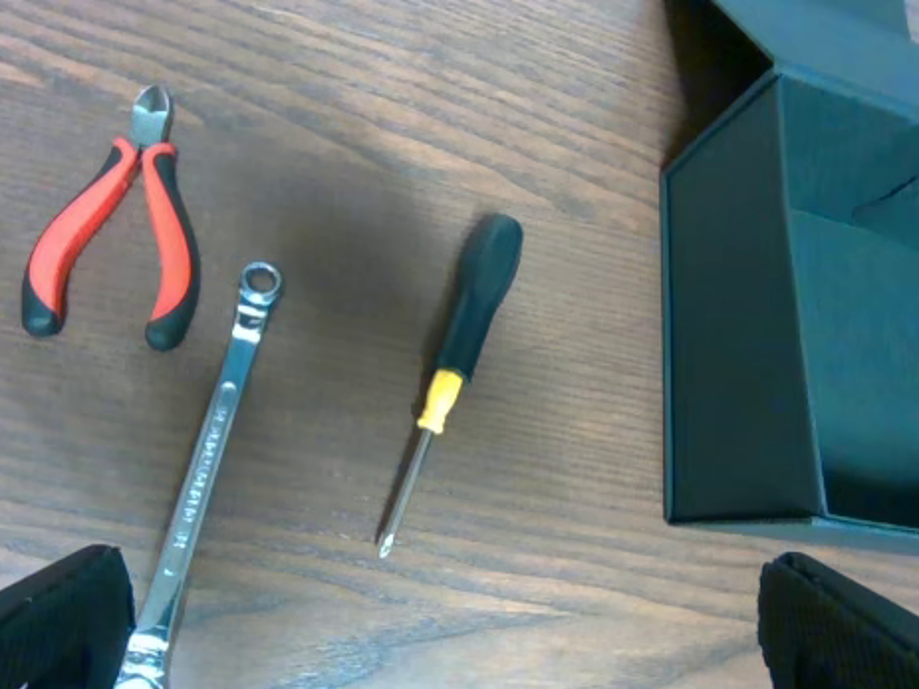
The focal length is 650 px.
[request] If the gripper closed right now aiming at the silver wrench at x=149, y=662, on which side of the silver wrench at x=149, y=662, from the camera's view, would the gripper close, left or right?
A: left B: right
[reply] B
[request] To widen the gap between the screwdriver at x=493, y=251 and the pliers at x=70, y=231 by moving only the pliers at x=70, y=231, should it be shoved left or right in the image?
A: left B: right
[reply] A
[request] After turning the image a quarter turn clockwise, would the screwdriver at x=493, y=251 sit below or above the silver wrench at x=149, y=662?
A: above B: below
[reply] B
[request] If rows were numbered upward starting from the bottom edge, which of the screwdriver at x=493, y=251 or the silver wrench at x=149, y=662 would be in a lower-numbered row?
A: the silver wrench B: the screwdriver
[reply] A
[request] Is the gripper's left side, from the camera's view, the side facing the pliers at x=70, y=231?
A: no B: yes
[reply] B
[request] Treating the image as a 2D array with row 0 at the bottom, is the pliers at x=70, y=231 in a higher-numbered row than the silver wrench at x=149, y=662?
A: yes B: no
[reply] A
